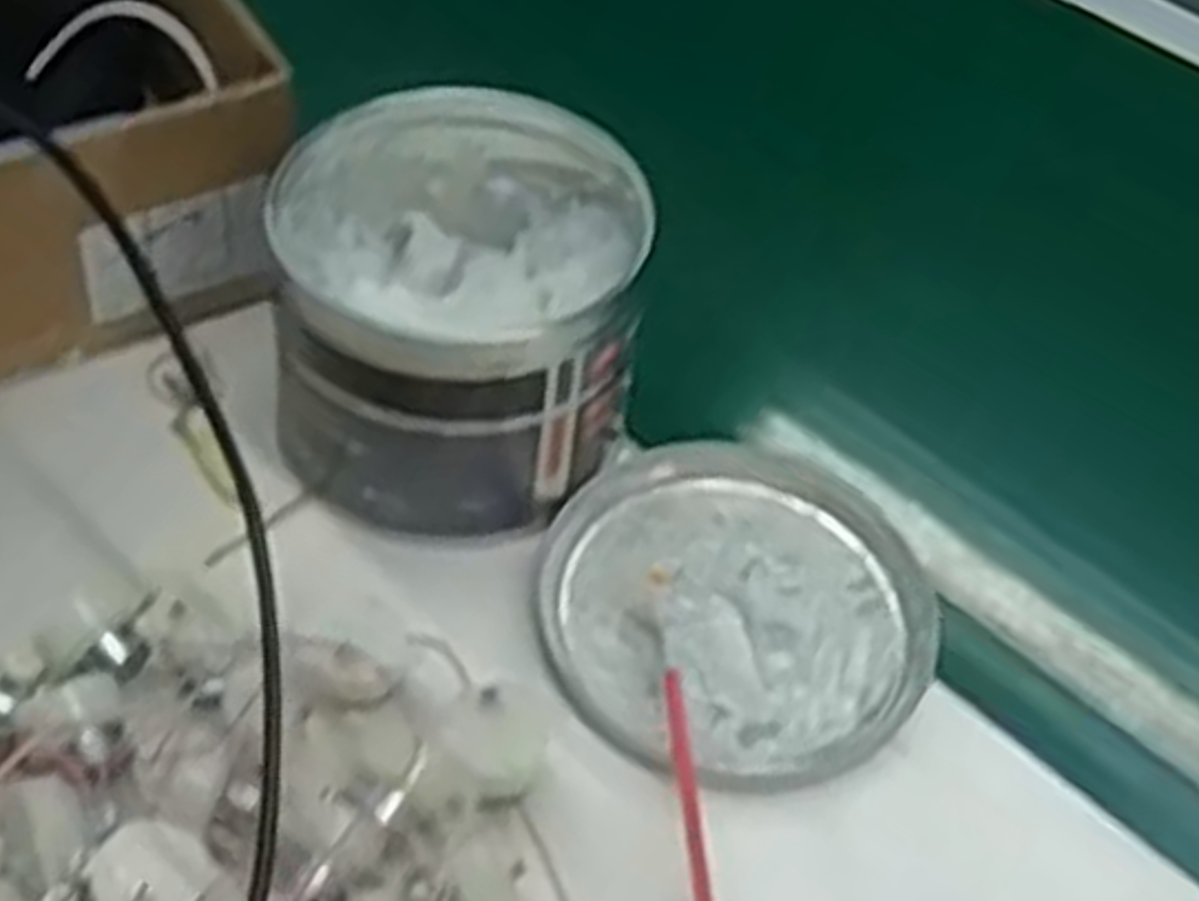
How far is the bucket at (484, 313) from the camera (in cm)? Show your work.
Endpoints: (459, 86), (459, 539)
Actual size ≈ 16.1 cm
Size in the image = 539 − 86 = 453 px
Focal length ≈ 1610 px
Depth = focal length × actual size / size in the image = 1610 × 16.1 / 453 = 57.2 cm
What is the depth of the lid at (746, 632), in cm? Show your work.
Endpoints: (534, 616), (940, 616)
Actual size ≈ 13.9 cm
Size in the image = 940 − 534 = 406 px
Depth = focal length × actual size / size in the image = 1610 × 13.9 / 406 = 55.1 cm
